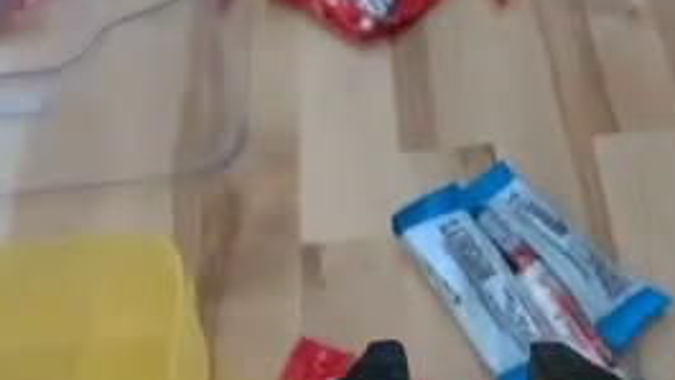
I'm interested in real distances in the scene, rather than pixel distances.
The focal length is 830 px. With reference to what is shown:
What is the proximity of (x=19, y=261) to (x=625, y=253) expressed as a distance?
0.762 feet

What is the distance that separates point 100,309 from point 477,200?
0.514ft

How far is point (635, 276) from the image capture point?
1.063ft

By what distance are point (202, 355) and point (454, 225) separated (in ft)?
0.364

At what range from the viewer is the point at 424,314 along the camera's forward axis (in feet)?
1.073

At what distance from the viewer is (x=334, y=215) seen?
35.9 centimetres

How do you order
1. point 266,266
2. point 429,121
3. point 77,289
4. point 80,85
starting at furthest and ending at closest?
point 80,85, point 429,121, point 266,266, point 77,289

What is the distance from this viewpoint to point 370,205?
0.360 meters

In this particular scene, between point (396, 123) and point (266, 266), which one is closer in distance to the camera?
point (266, 266)

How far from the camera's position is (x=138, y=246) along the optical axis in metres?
0.288

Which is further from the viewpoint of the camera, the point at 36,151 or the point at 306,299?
the point at 36,151

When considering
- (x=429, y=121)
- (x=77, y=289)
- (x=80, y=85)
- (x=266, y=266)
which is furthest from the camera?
(x=80, y=85)

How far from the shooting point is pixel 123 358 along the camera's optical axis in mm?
332

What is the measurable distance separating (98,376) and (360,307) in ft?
0.351

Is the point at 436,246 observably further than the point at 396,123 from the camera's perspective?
No

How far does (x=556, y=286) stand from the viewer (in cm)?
30.9

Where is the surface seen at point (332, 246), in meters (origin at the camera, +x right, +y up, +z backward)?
(-0.002, -0.024, -0.350)

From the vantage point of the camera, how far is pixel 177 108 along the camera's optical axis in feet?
1.325

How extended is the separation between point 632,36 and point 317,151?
0.538ft

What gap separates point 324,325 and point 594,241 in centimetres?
11.7

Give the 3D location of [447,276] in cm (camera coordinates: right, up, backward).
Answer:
(4.3, -3.4, -31.9)

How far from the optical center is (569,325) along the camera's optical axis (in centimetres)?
30.2

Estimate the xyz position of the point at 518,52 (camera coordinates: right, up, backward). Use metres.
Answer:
(0.088, 0.066, -0.399)
